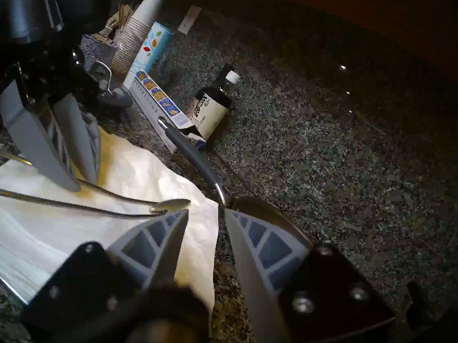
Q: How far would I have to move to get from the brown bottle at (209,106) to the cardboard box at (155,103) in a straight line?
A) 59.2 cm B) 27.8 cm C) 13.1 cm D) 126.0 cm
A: C)
